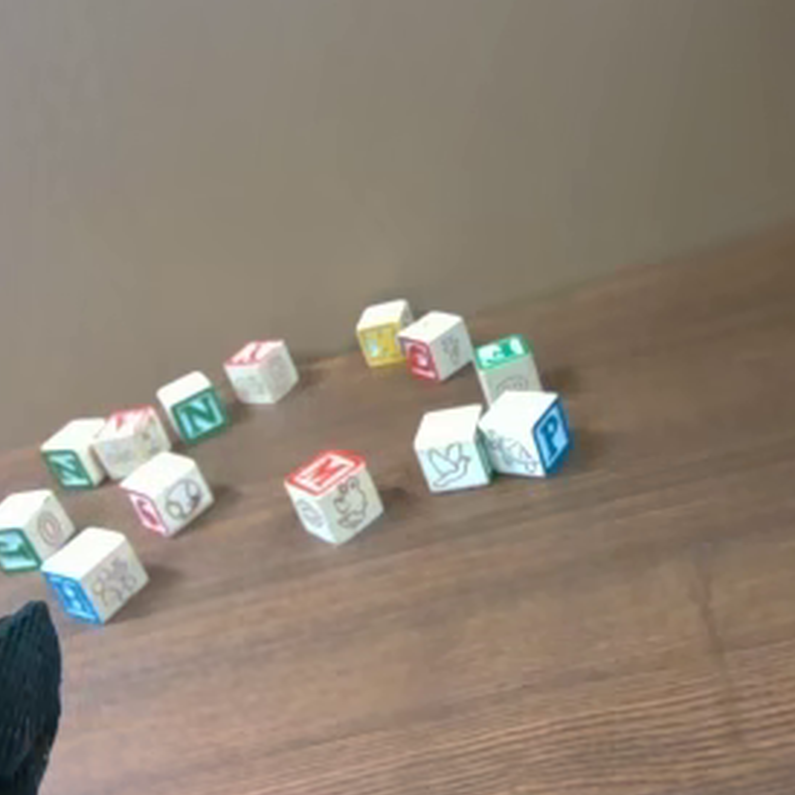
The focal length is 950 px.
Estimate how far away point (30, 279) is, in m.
0.610
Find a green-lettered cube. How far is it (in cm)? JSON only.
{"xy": [21, 529], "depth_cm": 48.8}
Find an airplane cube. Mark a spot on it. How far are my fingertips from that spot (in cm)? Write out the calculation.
Where the fingertips would meet: at (511, 665), depth ≈ 9.5 cm
Airplane cube: at (94, 570), depth ≈ 43.3 cm
Ahead = object depth - fingertip depth = 43.3 - 9.5 = 33.8 cm
Right of the fingertips ≈ -19.4 cm
Down from the fingertips ≈ 8.1 cm
Distance = √(ahead² + right² + down²) = √(33.8² + (-19.4)² + 8.1²) = 39.8 cm
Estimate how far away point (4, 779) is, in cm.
8.5
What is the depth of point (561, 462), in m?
0.455
